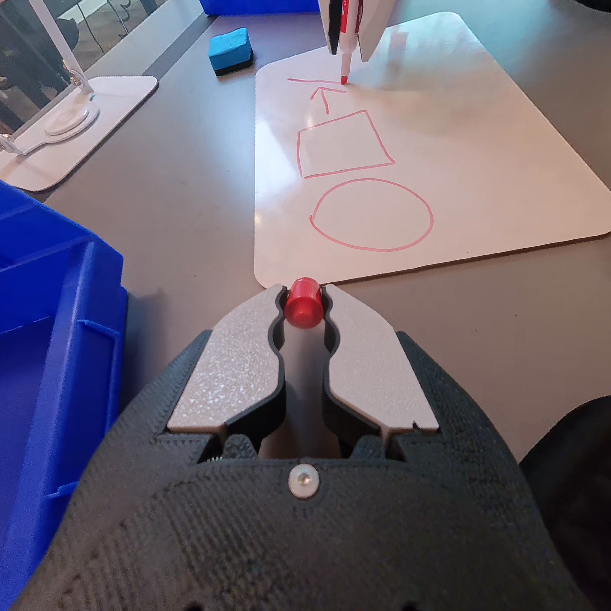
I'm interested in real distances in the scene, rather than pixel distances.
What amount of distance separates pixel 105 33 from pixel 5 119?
261.0cm

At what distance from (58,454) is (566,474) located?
0.672 feet

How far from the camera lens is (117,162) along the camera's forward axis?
0.957 feet

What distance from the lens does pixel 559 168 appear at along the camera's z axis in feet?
0.571

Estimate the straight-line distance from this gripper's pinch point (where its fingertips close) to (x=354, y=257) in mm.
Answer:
53

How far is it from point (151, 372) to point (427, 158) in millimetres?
256

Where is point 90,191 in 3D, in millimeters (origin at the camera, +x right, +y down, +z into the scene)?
(-231, -123, 276)

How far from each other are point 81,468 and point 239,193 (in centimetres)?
21.1

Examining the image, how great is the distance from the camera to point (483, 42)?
0.825 ft

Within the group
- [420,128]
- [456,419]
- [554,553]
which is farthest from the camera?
[420,128]

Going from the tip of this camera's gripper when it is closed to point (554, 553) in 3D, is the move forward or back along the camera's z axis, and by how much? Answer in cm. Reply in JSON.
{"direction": "back", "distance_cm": 10.0}

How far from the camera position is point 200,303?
0.187 m

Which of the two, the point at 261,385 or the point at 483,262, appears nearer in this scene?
the point at 261,385

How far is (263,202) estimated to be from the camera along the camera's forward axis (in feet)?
0.713

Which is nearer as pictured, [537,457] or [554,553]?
[554,553]

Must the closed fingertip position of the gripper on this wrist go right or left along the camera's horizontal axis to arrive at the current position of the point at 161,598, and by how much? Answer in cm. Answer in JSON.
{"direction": "left", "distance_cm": 2.0}

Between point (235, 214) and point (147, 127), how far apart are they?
0.696 ft

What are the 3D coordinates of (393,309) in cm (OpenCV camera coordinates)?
(5.4, 0.3, 15.7)

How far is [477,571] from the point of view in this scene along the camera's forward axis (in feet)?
0.130

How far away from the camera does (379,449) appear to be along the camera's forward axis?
0.058 metres

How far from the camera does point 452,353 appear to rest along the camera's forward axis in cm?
14.0

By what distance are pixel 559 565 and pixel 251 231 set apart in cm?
21.3

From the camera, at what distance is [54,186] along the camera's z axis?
0.967 ft

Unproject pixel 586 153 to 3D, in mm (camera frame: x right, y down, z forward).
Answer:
(192, -104, 175)

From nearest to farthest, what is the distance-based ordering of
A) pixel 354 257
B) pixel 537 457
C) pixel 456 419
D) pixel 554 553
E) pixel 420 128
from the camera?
pixel 554 553 → pixel 456 419 → pixel 537 457 → pixel 354 257 → pixel 420 128

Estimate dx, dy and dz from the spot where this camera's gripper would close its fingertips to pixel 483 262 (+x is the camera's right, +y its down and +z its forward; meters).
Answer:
(0.110, -0.018, 0.014)

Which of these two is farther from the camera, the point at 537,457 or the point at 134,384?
the point at 134,384
